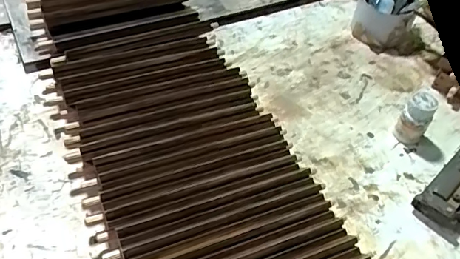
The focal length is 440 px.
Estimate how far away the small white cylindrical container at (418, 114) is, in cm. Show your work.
Edges: (430, 91), (400, 142)
True size ≈ 6.7 cm
Apparent size = √((430 - 400)² + (142 - 91)²) = 59 px
Depth = focal length × true size / apparent size = 440 × 6.7 / 59 = 50.0 cm
